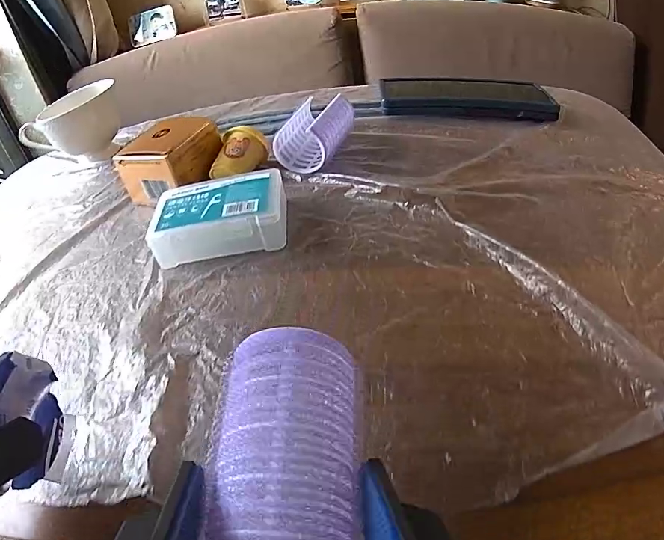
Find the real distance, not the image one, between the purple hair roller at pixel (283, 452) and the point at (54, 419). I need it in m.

Roughly 0.100 meters.

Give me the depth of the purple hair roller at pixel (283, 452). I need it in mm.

The depth is 106 millimeters.

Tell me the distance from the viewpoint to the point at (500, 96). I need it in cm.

Close to 37.3 centimeters.

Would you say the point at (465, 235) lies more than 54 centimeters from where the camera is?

No.

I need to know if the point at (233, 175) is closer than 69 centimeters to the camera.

Yes.

